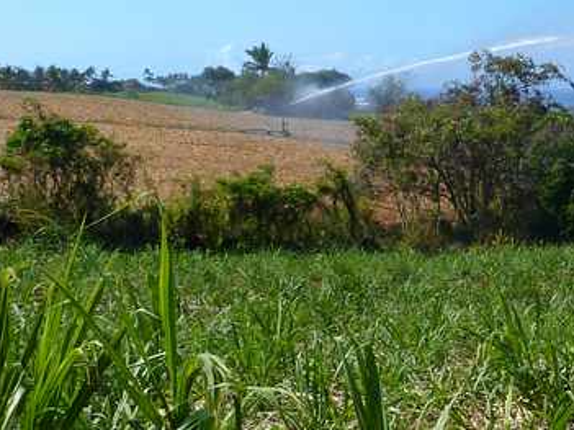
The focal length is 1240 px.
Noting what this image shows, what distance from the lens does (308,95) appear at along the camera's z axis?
41.7 meters

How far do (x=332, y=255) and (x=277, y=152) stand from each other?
22.3 meters

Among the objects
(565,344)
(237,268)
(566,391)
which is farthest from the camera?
(237,268)

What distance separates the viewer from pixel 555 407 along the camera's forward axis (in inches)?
110

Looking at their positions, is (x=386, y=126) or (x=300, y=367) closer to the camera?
(x=300, y=367)

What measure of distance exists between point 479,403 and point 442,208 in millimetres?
15690

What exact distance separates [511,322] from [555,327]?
39.7 inches

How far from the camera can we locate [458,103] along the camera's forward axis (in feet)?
64.0

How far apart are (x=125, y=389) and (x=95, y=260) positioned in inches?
236

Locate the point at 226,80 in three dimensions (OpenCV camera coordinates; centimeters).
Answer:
(-320, -727, 6833)

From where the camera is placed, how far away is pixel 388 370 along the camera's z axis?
3383 millimetres

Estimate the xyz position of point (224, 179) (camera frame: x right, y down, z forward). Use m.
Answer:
(-0.79, -0.47, 16.48)

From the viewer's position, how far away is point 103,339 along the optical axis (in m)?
2.28

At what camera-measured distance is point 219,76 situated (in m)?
78.4

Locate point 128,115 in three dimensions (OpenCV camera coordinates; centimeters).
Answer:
(-622, -397, 5080)

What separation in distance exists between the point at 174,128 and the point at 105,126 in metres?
2.87

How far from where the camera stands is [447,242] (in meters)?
17.8

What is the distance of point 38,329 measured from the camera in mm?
2419

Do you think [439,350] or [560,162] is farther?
[560,162]

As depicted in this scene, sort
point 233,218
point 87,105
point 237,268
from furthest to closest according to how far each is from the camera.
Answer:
point 87,105 > point 233,218 > point 237,268

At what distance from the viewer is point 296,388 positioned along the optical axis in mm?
3027

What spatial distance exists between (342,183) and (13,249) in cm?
696

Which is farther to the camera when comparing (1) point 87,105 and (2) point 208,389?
(1) point 87,105
